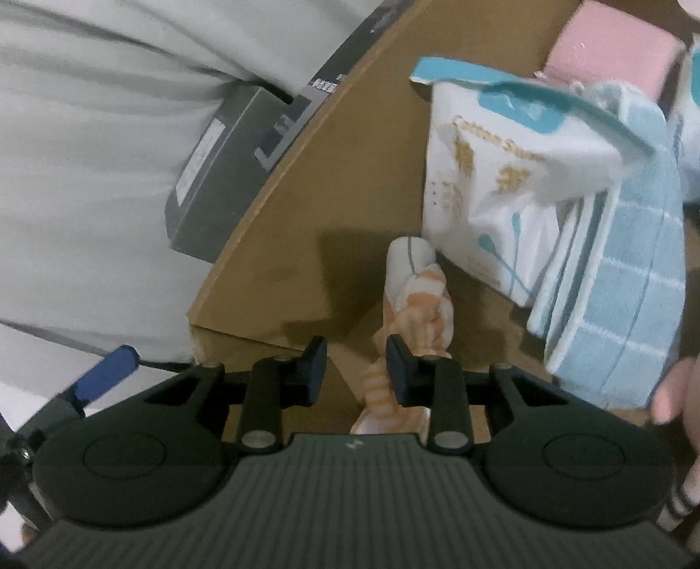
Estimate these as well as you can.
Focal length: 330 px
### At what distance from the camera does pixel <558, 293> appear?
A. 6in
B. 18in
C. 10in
A. 6in

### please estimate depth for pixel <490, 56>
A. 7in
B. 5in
A. 7in

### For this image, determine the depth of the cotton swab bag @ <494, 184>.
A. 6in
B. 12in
A. 6in

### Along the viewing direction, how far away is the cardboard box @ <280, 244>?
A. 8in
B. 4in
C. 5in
A. 8in

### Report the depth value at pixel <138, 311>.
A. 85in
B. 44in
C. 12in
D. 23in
B. 44in

